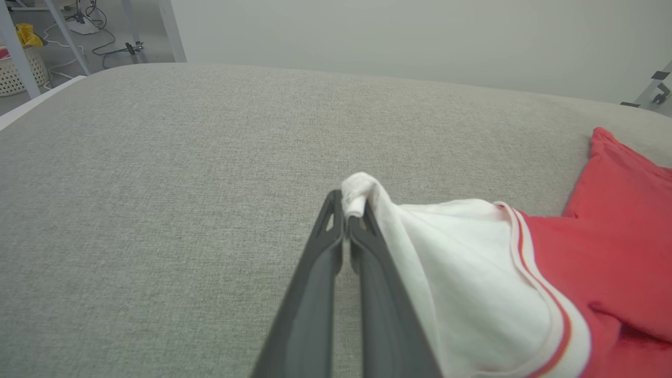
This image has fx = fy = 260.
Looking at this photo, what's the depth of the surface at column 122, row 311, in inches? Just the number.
5.4
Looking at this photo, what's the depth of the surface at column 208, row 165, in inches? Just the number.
8.5
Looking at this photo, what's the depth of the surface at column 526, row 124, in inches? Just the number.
12.4
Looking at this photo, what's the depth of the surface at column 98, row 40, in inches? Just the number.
52.5
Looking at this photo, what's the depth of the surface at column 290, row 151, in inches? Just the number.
9.2
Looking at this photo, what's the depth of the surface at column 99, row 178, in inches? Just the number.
7.8
